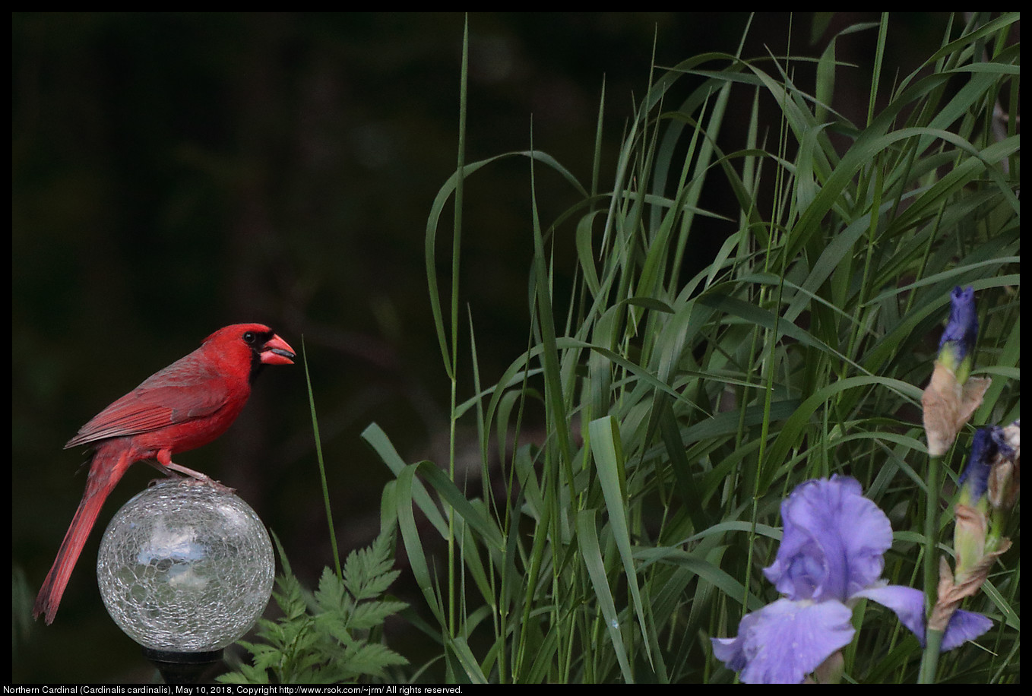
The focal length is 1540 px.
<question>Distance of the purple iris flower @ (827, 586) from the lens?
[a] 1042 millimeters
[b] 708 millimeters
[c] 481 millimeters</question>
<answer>[b]</answer>
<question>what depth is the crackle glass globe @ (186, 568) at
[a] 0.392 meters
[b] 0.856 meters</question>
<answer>[b]</answer>
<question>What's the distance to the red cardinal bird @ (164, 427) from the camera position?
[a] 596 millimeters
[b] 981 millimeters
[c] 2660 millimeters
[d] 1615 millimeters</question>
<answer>[b]</answer>
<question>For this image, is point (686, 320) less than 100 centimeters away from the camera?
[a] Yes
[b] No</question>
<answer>[a]</answer>
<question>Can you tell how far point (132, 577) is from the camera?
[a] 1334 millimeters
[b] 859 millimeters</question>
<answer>[b]</answer>
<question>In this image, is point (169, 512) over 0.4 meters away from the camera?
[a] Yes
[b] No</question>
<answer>[a]</answer>
